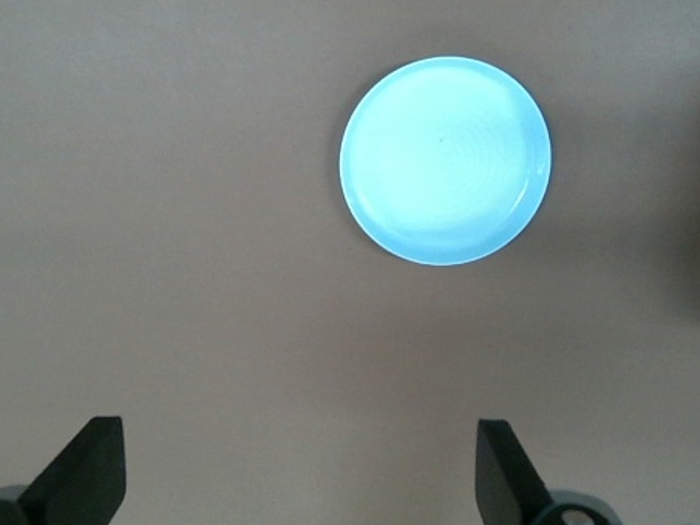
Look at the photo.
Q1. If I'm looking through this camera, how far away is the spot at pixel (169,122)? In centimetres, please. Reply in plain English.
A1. The camera sees the spot at pixel (169,122) at a depth of 53.6 centimetres.

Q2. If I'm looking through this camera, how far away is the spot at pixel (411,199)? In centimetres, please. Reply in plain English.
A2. In camera coordinates, the spot at pixel (411,199) has a depth of 54.9 centimetres.

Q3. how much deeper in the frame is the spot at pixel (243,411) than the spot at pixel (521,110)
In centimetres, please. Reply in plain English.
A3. Taking the spot at pixel (521,110) as the reference, the spot at pixel (243,411) is farther away by 10.6 centimetres.

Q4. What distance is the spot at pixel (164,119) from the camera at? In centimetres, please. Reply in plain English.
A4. The distance between the camera and the spot at pixel (164,119) comes out to 53.5 centimetres.

